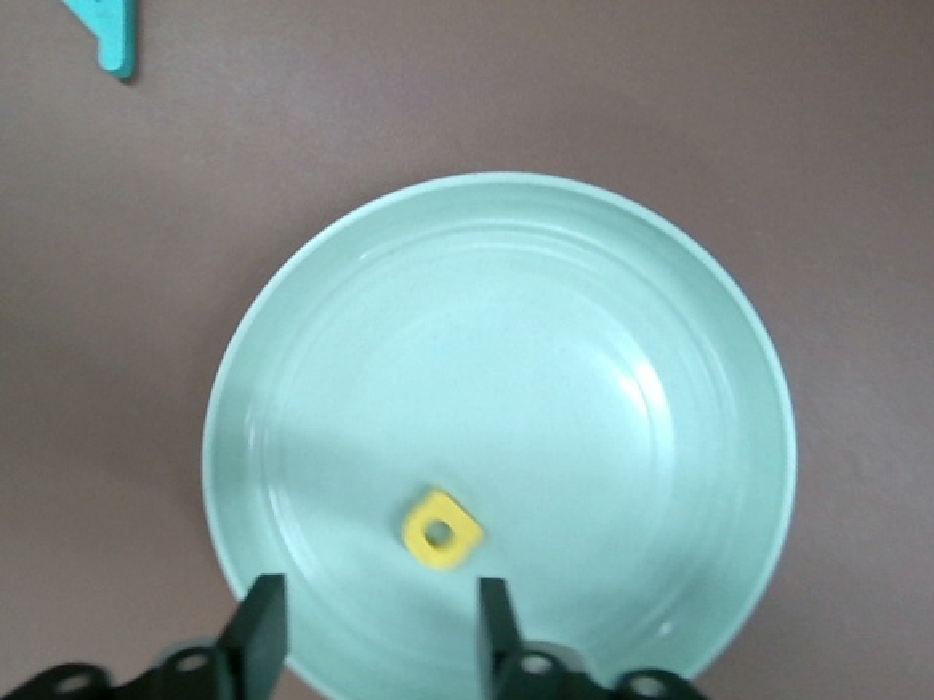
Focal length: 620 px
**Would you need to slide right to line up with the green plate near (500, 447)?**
yes

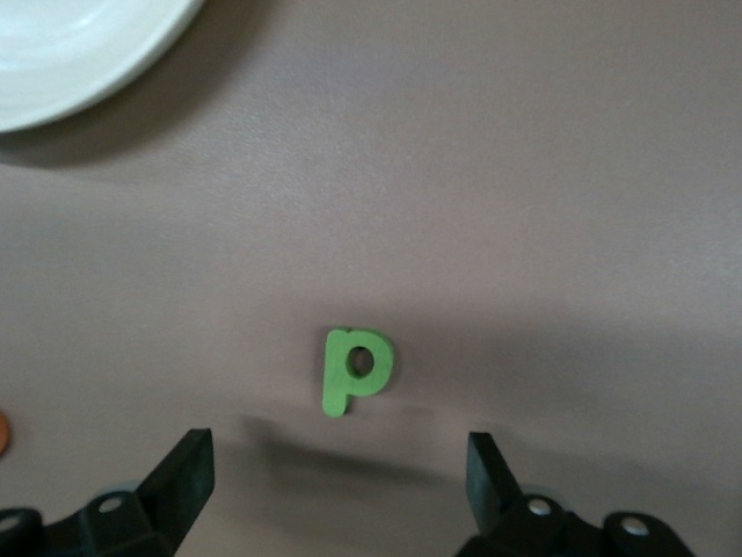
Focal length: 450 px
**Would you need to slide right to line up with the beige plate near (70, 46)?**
no

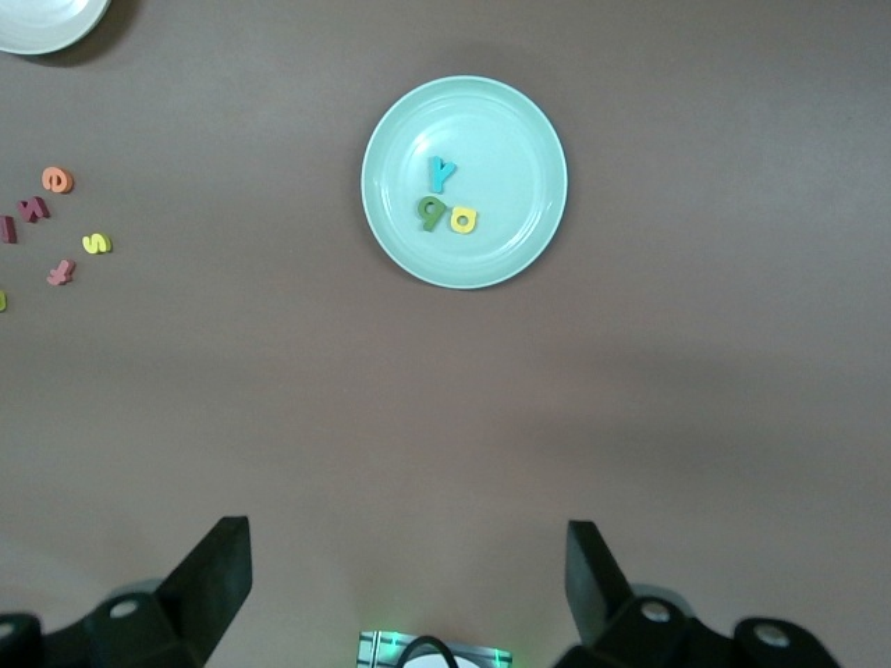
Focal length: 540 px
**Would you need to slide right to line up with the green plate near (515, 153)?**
yes

